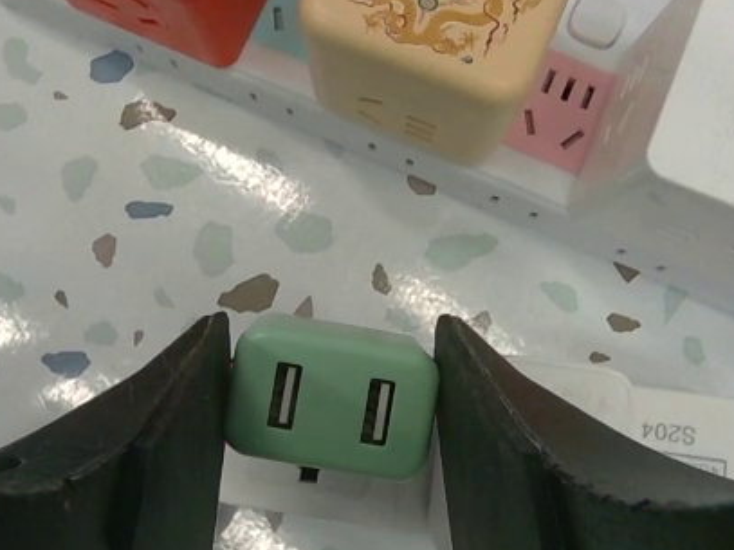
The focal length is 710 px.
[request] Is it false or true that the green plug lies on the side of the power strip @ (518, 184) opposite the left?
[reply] False
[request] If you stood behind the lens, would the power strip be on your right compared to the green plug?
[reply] Yes
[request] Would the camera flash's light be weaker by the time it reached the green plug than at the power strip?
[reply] No
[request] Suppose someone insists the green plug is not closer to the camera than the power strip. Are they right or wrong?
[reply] Wrong
